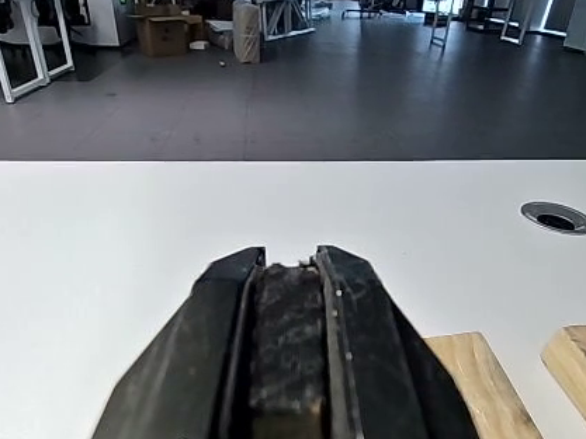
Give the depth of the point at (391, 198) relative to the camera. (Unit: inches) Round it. 13 inches
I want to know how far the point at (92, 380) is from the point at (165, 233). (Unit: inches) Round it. 5 inches
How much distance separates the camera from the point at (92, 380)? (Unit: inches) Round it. 8 inches
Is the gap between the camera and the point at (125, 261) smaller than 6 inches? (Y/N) N
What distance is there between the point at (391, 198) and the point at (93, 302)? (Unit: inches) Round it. 9 inches
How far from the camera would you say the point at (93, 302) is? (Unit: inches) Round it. 9 inches
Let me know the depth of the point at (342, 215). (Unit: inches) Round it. 13 inches
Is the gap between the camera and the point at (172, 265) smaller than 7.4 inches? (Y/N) N
